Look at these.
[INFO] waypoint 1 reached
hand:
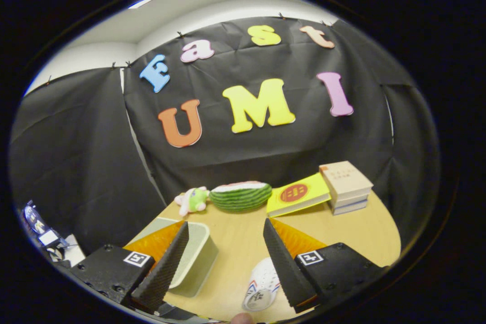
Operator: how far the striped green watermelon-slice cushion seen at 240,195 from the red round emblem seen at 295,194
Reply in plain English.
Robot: Best guess: 23.6 centimetres.
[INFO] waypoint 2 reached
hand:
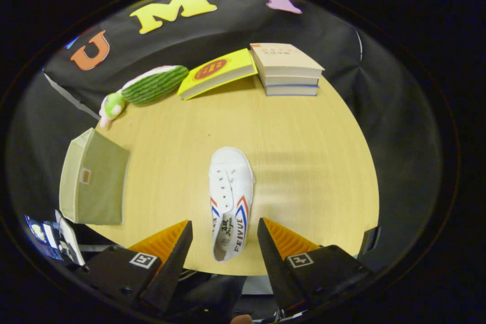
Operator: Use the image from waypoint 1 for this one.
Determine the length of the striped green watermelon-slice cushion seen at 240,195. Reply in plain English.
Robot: Roughly 28.3 centimetres at its longest.
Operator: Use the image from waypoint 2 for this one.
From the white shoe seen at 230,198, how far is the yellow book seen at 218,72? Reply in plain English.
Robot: About 37.8 centimetres apart.
